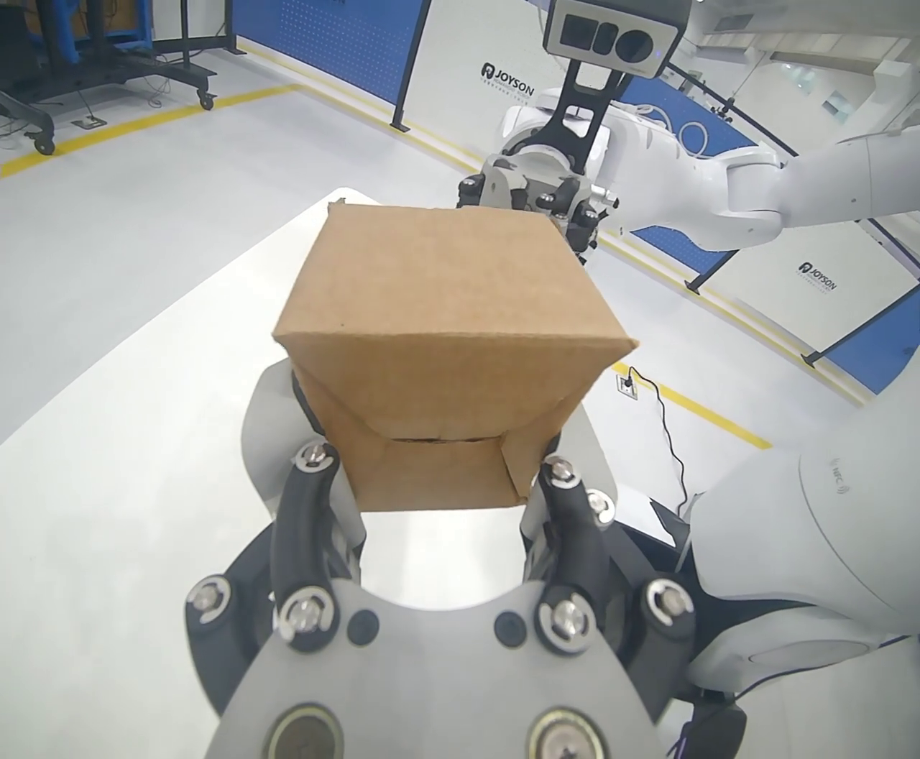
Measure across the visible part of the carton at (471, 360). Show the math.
Real span ≈ 6.6 cm
Opposite edges: (288, 354), (611, 365)
Span in the image = √((611 - 288)² + (365 - 354)²) = 323 px
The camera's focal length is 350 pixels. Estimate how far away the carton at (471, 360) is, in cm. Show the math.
Distance = focal length × real span / span in the image = 350 × 6.6 / 323 = 7.2 cm
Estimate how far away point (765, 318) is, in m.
3.025
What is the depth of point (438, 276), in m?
0.077
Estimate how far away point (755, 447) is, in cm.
188.3
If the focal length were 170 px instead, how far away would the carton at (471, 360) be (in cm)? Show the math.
Distance = focal length × real span / span in the image = 170 × 6.6 / 323 = 3.5 cm
